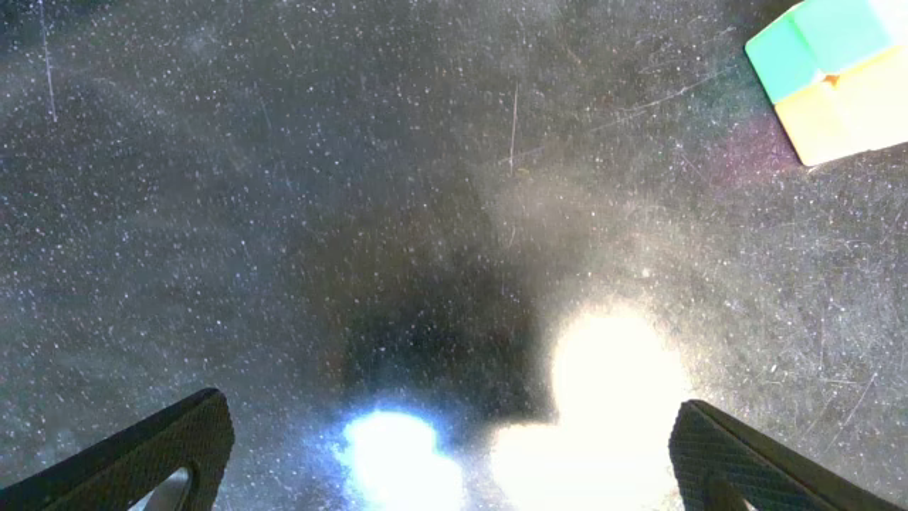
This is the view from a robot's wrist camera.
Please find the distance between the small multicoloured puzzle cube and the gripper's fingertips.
15.2 centimeters
